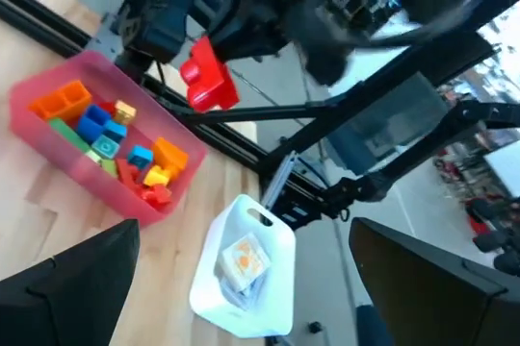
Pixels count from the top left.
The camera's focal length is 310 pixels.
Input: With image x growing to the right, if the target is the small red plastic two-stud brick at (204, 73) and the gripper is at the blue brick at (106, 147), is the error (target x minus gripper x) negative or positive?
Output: Positive.
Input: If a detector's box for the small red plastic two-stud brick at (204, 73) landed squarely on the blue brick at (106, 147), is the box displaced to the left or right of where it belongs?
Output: Left.
